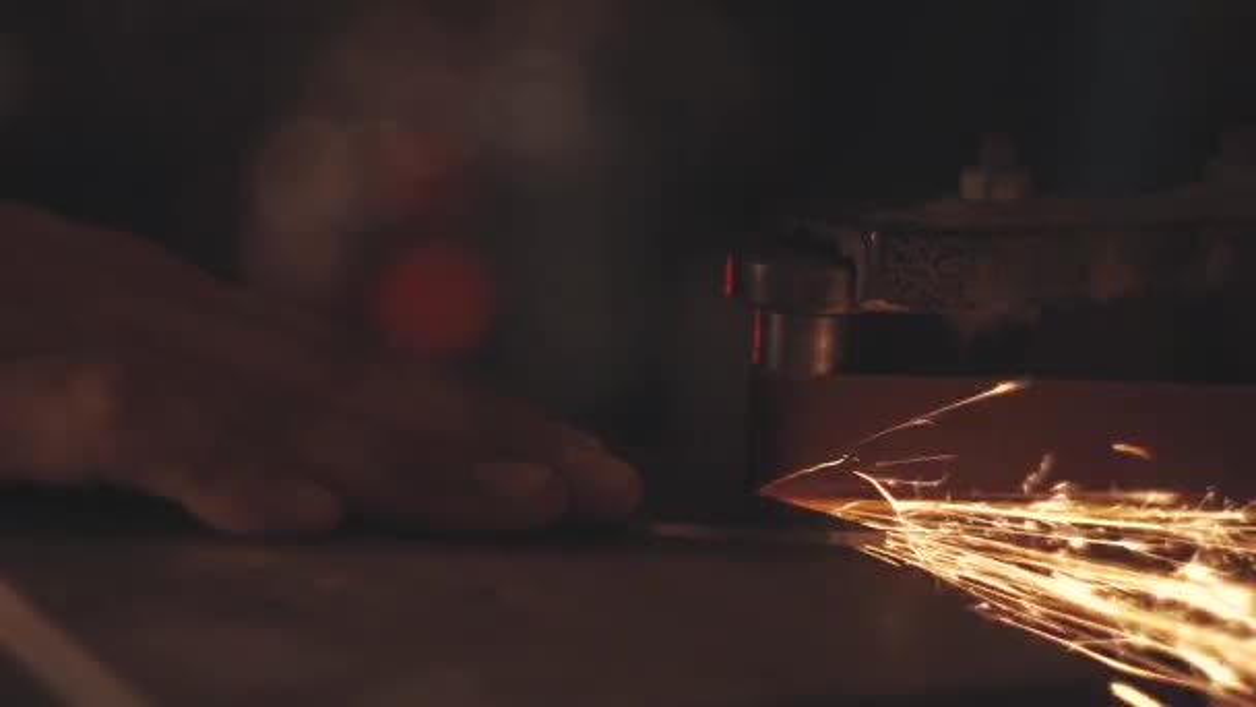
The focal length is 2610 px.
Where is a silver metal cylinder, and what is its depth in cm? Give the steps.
Pixel: (796, 344)
Edge pixels: (755, 337), (839, 350)
Size in pixels = sqrt((839 - 755)**2 + (350 - 337)**2) = 85 px
Real size ~ 2.2 cm
Depth = focal length * real size / size in pixels = 2610 * 2.2 / 85 = 67.6 cm
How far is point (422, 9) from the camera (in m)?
0.73
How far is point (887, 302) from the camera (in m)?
0.66
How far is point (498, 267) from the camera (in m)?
0.75
